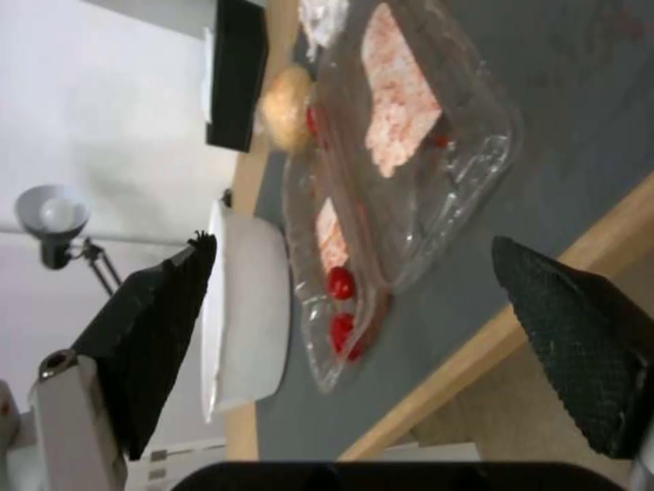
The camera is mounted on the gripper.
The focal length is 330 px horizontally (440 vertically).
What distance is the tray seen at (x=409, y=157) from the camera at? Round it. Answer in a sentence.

The estimated depth of the tray seen at (x=409, y=157) from the camera is 22 cm.

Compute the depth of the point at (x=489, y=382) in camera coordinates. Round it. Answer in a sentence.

The distance from the camera to the point at (x=489, y=382) is 109 cm.

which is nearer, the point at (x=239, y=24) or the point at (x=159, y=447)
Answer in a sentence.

Out of the point at (x=239, y=24) and the point at (x=159, y=447), closest to the camera is the point at (x=239, y=24).

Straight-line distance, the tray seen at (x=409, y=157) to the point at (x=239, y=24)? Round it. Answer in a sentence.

The direct distance between the tray seen at (x=409, y=157) and the point at (x=239, y=24) works out to 53 cm.

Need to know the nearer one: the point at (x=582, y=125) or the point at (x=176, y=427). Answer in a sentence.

Of the point at (x=582, y=125) and the point at (x=176, y=427), the lower depth value goes to the point at (x=582, y=125).

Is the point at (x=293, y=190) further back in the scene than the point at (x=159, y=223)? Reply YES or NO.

NO.

